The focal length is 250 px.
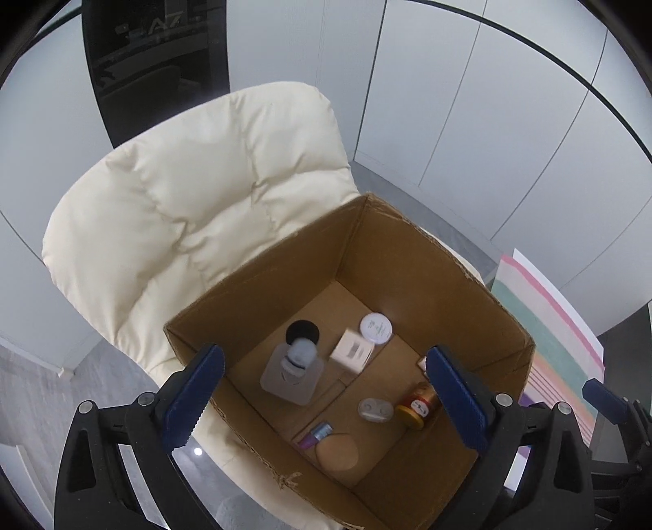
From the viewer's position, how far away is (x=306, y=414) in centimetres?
34.2

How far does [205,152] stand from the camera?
291mm

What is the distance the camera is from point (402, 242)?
0.300 meters

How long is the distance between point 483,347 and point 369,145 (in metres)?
1.263

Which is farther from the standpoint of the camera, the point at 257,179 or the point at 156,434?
the point at 257,179

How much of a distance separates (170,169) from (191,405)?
1.011 feet

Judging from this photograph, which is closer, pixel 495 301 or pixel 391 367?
pixel 495 301

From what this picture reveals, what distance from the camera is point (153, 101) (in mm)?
423

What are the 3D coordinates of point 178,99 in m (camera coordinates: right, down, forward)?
(-0.401, -0.489, 0.478)

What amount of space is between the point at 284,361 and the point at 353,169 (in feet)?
4.136

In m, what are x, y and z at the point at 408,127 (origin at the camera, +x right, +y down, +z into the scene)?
(0.410, -0.716, 1.009)

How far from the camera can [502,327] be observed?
0.255 meters

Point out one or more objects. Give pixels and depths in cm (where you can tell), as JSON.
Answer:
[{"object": "white table", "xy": [550, 338]}, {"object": "red-gold can", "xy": [418, 406], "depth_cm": 32.2}, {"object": "open cardboard box", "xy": [481, 294], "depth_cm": 25.7}, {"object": "white round tin", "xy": [376, 328], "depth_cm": 41.0}, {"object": "black disc", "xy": [302, 331], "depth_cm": 40.6}, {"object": "small purple tube", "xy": [316, 434], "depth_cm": 31.3}]

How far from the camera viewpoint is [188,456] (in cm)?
57.7

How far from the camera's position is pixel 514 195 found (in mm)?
827

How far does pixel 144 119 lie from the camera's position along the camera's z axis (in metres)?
0.441

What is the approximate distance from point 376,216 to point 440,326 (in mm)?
188
